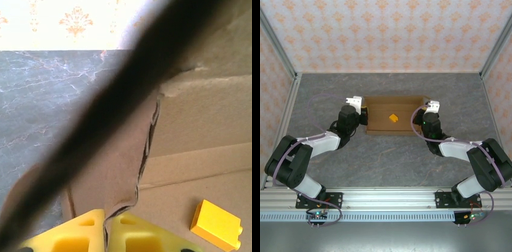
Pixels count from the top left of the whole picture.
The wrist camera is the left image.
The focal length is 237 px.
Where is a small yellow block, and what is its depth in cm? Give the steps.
Pixel: (217, 225)
Opposite edges: (209, 242), (226, 211)
Apparent size = √((226 − 209)² + (242 − 211)²) = 35 px
Actual size ≈ 3.5 cm
Depth = focal length × actual size / apparent size = 237 × 3.5 / 35 = 23.7 cm
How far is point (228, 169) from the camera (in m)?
0.271
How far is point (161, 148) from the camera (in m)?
0.194
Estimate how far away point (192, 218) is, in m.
0.237
